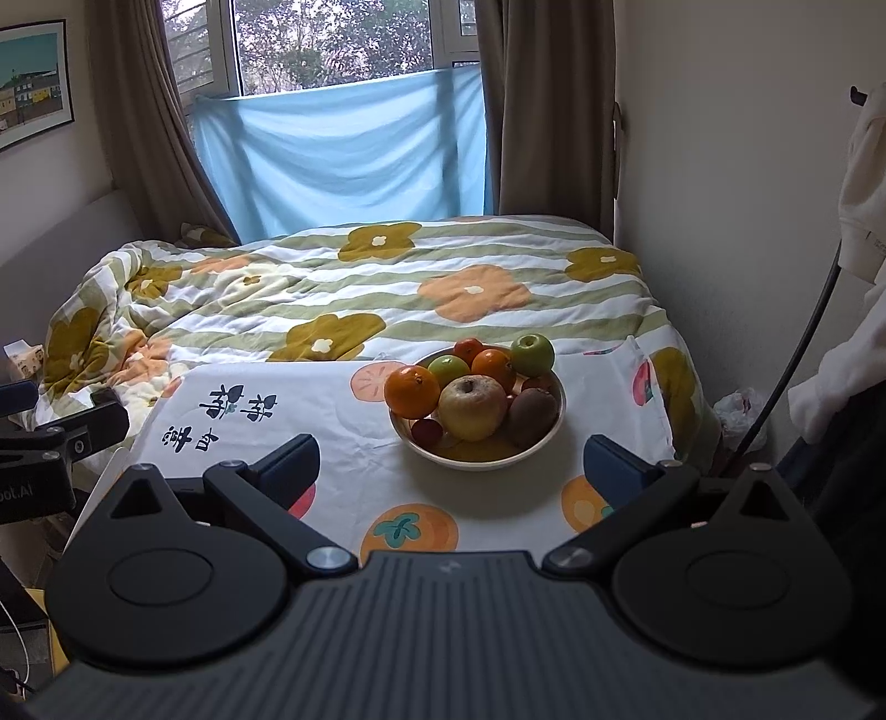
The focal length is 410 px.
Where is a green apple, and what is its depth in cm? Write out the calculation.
Position in the image: (533, 355)
Opposite edges: (510, 356), (554, 356)
Span in pixels = 554 − 510 = 44 px
True span ≈ 5.2 cm
Distance from the camera = focal length × true span ÷ span in pixels = 410 × 5.2 ÷ 44 = 48.5 cm
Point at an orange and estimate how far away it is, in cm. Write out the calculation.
Position in the image: (413, 392)
Opposite edges: (384, 384), (437, 400)
Span in pixels = √((437 − 384)² + (400 − 384)²) = 55 px
True span ≈ 6.1 cm
Distance from the camera = focal length × true span ÷ span in pixels = 410 × 6.1 ÷ 55 = 45.5 cm
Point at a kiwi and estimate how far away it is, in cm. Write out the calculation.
Position in the image: (533, 410)
Opposite edges: (514, 397), (548, 431)
Span in pixels = √((548 − 514)² + (431 − 397)²) = 48 px
True span ≈ 5.2 cm
Distance from the camera = focal length × true span ÷ span in pixels = 410 × 5.2 ÷ 48 = 44.4 cm
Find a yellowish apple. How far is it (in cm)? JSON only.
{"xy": [474, 407], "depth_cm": 41.5}
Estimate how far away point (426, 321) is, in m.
0.979
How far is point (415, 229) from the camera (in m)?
1.405
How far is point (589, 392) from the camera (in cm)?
50.5
